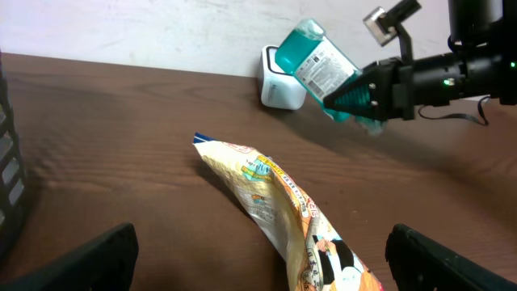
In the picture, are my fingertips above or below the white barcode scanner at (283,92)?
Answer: below
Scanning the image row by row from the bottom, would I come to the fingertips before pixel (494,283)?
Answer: no
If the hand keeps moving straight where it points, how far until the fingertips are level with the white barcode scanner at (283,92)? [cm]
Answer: roughly 42 centimeters
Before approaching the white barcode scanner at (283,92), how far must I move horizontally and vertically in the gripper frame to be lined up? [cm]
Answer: right: 4 centimeters; down: 6 centimeters
